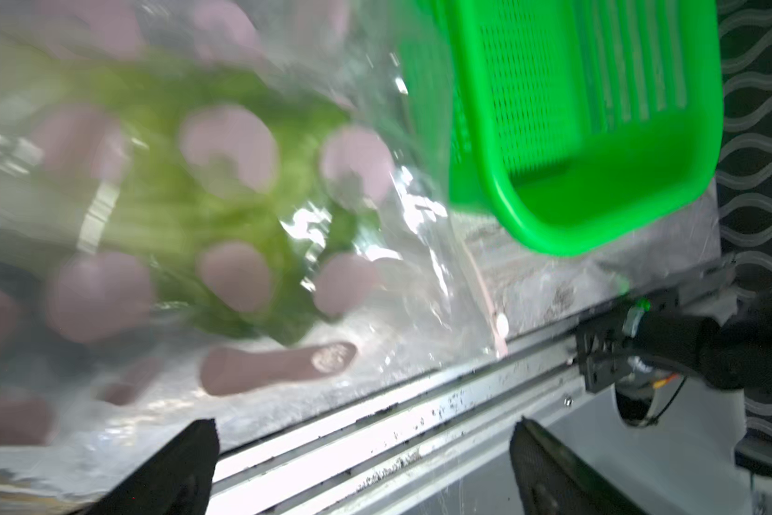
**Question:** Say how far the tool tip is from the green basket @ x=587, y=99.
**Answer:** 15.0 inches.

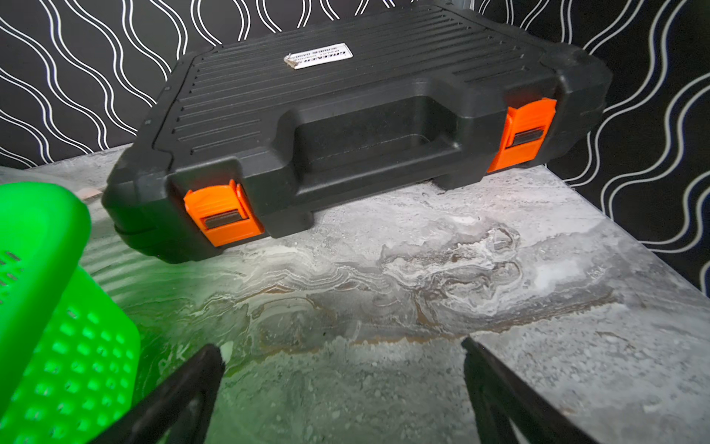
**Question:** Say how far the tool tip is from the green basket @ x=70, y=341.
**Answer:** 4.8 inches.

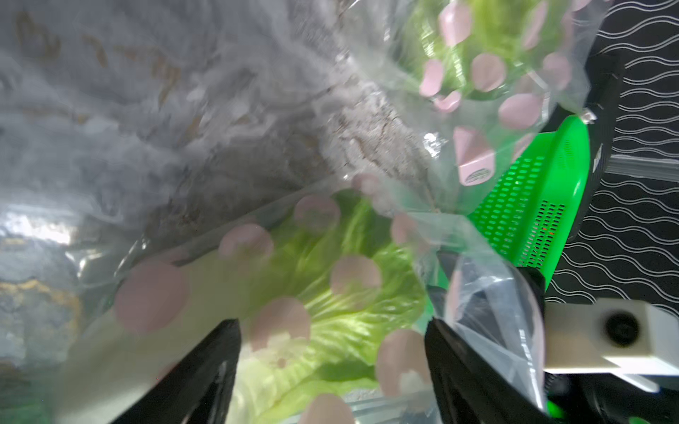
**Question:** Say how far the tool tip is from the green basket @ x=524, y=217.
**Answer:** 11.5 inches.

